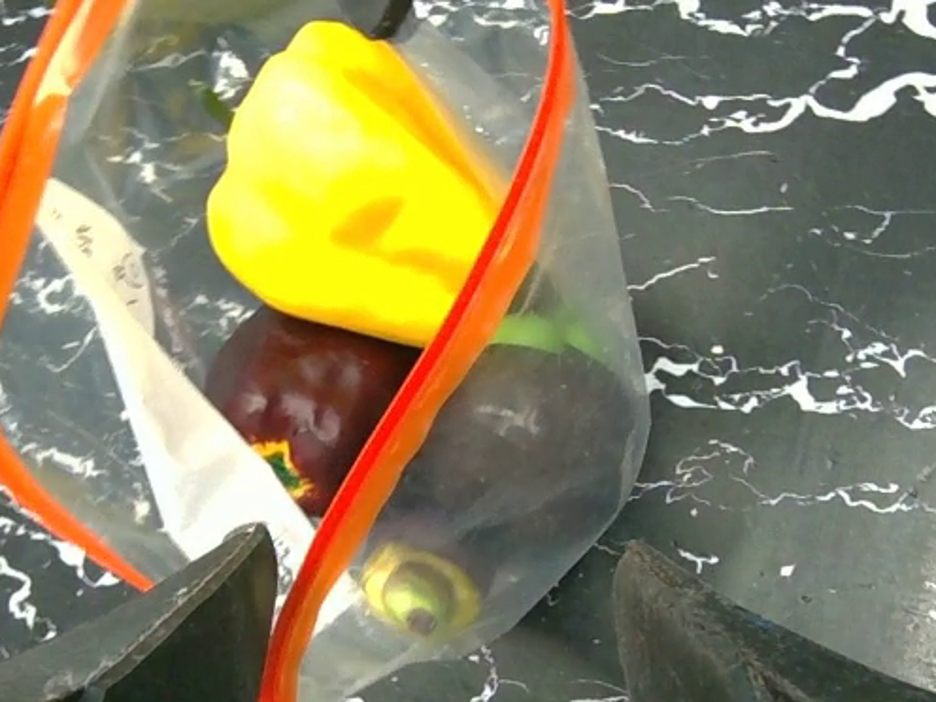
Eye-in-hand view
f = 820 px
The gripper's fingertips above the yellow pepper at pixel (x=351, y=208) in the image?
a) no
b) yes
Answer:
a
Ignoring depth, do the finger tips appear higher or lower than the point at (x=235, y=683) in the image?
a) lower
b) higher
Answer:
b
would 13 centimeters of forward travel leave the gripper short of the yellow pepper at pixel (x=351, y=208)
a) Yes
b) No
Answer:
b
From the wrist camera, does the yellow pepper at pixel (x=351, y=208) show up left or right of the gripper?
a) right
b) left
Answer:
b
